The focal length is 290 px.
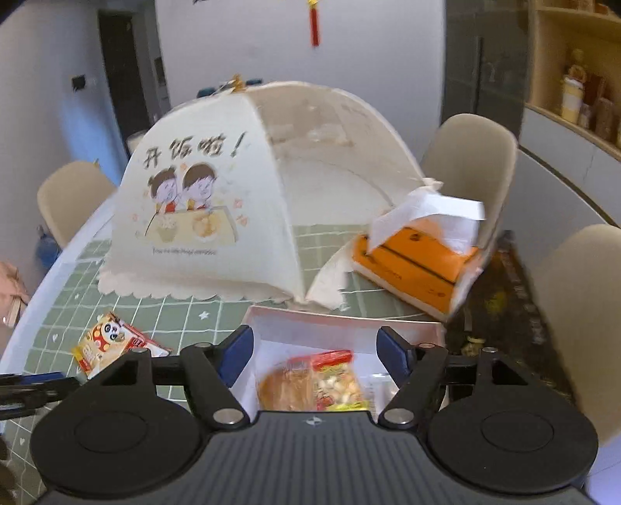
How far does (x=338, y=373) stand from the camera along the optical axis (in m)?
0.284

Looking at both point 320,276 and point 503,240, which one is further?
point 320,276

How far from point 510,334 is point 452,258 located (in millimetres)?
135

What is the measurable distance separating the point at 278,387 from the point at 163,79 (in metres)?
4.268

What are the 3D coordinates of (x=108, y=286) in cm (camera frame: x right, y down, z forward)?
(-36.5, 4.1, 41.4)

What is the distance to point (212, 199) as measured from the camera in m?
0.371

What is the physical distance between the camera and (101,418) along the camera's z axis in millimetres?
44

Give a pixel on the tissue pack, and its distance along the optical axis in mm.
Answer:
[419,260], 326 mm

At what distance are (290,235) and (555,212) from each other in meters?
1.070

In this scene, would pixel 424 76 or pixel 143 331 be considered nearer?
pixel 143 331

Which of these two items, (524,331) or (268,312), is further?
(268,312)

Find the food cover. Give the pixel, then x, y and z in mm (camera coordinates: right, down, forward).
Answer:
[202, 202], at (-157, -84, 374)

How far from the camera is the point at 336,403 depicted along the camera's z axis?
259 mm

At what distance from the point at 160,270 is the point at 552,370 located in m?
0.481

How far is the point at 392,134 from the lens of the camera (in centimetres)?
51.9

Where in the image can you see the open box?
(341,326)

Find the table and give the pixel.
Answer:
(62, 310)

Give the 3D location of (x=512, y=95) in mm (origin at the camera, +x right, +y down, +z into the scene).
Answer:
(917, -777, 940)

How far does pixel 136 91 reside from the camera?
106.54 inches

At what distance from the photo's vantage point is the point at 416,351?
96 mm

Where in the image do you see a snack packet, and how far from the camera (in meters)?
[104,342], 0.308 meters

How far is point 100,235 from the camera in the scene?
1.853ft
